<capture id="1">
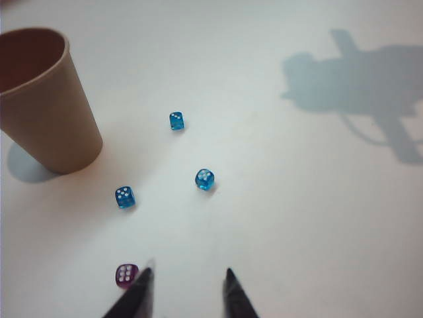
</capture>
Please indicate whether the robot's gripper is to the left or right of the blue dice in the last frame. Right.
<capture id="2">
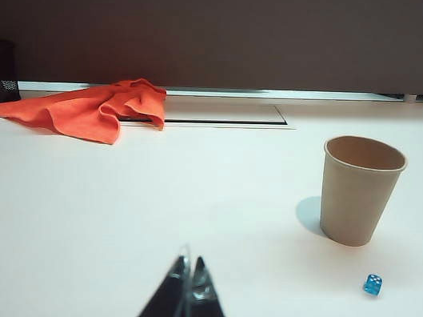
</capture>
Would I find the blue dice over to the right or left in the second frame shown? Right.
